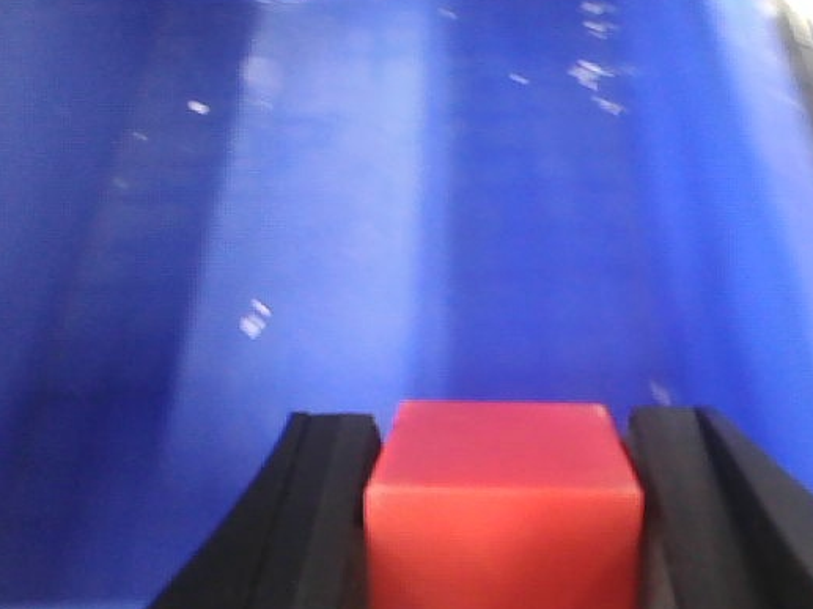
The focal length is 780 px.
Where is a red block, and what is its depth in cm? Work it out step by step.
Position in the image: (503, 531)
Endpoints: (365, 527), (642, 527)
Span in the image = 642 - 365 = 277 px
Physical span ≈ 3.3 cm
Depth = focal length * physical span / span in the image = 780 * 3.3 / 277 = 9.3 cm
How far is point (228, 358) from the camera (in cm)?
38.2
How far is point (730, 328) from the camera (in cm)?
30.4
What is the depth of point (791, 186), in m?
0.252
